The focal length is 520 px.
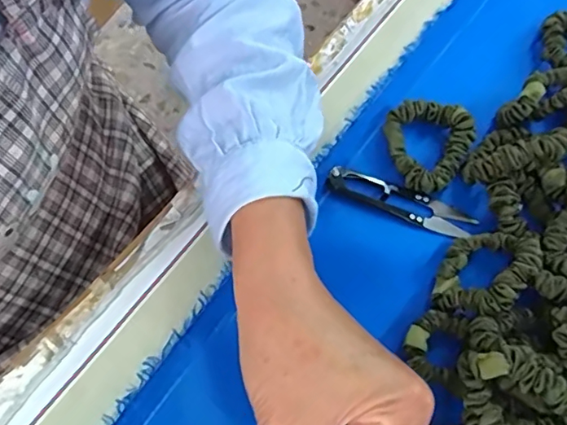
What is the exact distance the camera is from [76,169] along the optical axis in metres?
0.39

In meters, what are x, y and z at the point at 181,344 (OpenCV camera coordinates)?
(-0.062, 0.080, 0.309)

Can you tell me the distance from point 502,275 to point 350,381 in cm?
13.8

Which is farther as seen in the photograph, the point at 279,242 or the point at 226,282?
the point at 226,282

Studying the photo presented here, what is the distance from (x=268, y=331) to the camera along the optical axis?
0.717 ft

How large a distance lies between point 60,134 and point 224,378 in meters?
0.17

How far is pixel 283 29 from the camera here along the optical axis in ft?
1.01

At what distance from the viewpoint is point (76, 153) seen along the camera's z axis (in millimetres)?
395

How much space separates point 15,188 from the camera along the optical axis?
0.27m

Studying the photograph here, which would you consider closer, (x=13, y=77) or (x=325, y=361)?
(x=325, y=361)

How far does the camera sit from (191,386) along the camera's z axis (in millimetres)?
305

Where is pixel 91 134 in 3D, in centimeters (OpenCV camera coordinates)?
(-14.9, -6.0, 40.8)

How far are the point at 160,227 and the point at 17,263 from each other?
10.8cm

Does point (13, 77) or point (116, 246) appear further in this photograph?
point (116, 246)

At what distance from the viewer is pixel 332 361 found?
211mm

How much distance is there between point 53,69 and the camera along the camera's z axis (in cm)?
27.1

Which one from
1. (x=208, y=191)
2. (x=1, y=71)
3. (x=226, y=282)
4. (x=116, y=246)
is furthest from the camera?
(x=116, y=246)

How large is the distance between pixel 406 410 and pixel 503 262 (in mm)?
170

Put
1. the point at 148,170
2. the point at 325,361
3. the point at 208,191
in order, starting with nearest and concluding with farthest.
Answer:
1. the point at 325,361
2. the point at 208,191
3. the point at 148,170

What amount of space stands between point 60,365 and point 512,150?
30.3 centimetres

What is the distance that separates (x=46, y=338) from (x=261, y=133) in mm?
182

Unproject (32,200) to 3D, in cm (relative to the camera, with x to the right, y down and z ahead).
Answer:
(-14.3, -0.6, 29.7)

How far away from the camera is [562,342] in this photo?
0.919 ft
